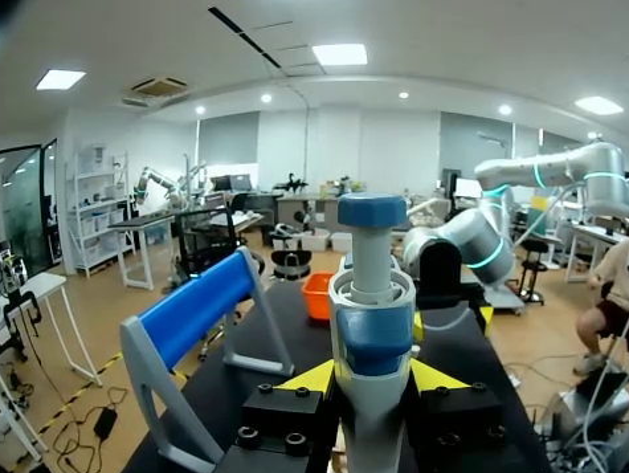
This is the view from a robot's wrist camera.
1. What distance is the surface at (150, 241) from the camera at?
473.3 centimetres or so.
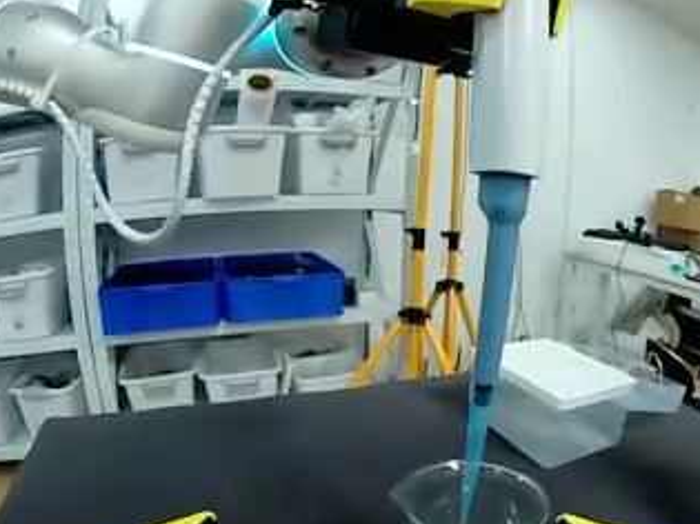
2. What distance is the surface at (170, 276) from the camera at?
189.0 centimetres or so.
